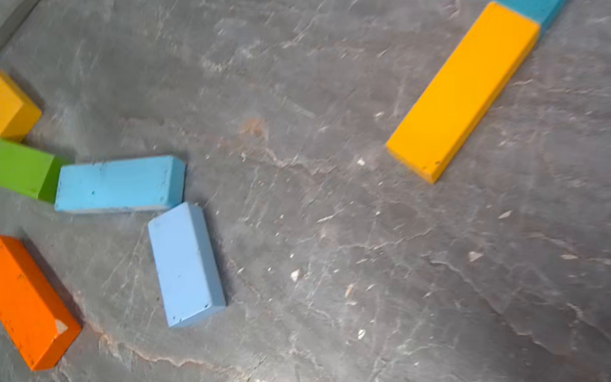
Input: Estimate the distance between the camera and the spot at pixel (153, 360). Answer in mm.
Output: 242 millimetres
Input: Of the spot at pixel (378, 204) and the spot at pixel (22, 230), which lies nearer to the camera?
Output: the spot at pixel (378, 204)
Input: Check which of the spot at pixel (443, 43) and the spot at pixel (50, 213) is farther from the camera.
Output: the spot at pixel (50, 213)
Input: is the spot at pixel (262, 105) closer than 400 millimetres to the camera
Write 1 for yes and 0 for no.
Output: 1
Input: How far off is the spot at pixel (17, 316) from whoever took this picture, in mm?
Output: 270 millimetres
